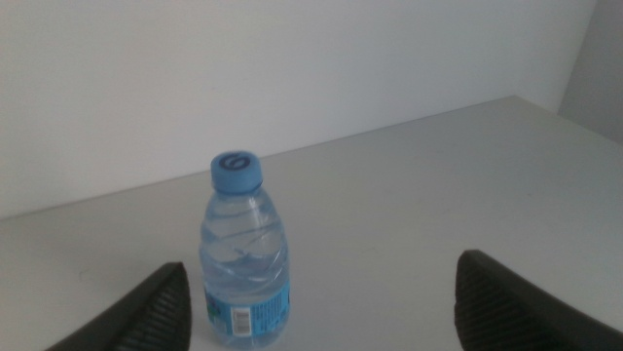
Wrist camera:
> Going sideways, which direction moves the gripper toward the bottle: right or left?
left
> Hey, are your fingertips off to the right of the blue cap near (235,167)?
yes
> which way does the bottle move in the image to get to the blue cap near (235,167), up or down?
up
